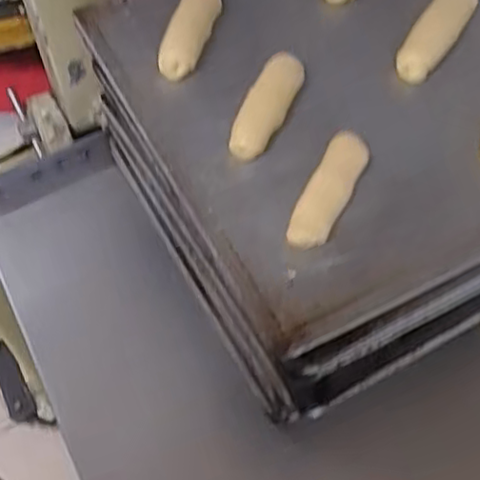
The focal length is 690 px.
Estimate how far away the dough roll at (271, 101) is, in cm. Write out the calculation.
Edges: (292, 54), (238, 161)
Physical size ≈ 8.5 cm
Size in the image = sqrt((292 - 238)^2 + (161 - 54)^2) = 120 px
Depth = focal length * physical size / size in the image = 690 * 8.5 / 120 = 48.9 cm
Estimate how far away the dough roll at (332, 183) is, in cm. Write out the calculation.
Edges: (358, 135), (295, 248)
Physical size ≈ 8.4 cm
Size in the image = sqrt((358 - 295)^2 + (248 - 135)^2) = 129 px
Depth = focal length * physical size / size in the image = 690 * 8.4 / 129 = 44.9 cm
